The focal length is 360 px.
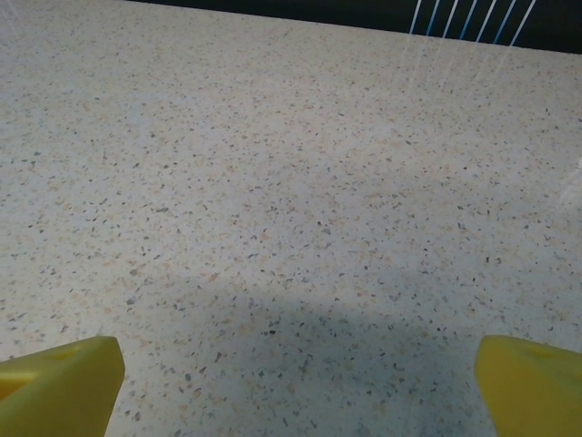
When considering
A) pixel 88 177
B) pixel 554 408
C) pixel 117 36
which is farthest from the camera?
pixel 117 36

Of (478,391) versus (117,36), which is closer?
(478,391)

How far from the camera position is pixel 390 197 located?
0.23 meters

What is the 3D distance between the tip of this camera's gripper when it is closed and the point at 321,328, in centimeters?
8.8

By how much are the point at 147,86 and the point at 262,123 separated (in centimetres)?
11.0

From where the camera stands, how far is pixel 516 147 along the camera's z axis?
27.3 cm

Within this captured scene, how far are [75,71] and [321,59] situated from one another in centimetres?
22.4

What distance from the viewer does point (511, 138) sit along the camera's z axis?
0.28 metres

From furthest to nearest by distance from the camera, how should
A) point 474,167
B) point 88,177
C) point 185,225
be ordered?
point 474,167 > point 88,177 > point 185,225

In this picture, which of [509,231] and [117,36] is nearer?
[509,231]

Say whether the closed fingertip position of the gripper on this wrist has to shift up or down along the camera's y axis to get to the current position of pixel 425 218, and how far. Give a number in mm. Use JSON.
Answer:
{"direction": "up", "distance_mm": 37}

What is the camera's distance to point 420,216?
0.23 m

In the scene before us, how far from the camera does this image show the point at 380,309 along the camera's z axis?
0.19m

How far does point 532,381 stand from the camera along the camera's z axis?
0.07 meters

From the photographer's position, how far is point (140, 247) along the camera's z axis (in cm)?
20.3

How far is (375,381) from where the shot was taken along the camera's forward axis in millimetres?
164

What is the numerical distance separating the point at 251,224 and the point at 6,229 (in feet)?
0.47

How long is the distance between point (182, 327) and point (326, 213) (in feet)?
0.35

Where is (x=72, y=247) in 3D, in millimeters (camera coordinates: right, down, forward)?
(-125, 14, 201)

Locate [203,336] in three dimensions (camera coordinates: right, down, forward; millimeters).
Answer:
(-43, 56, 173)

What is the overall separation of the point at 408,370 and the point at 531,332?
0.232 ft

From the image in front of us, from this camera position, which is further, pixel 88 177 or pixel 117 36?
pixel 117 36

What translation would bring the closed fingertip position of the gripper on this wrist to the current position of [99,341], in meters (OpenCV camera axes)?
(-0.049, -0.005, -0.007)

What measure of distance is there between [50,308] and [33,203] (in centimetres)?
7.9

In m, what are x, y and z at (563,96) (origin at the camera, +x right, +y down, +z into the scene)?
(0.248, -0.115, 0.322)

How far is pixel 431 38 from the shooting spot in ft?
1.25

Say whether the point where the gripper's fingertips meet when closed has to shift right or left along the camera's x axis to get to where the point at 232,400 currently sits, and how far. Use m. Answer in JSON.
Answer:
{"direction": "left", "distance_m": 0.028}
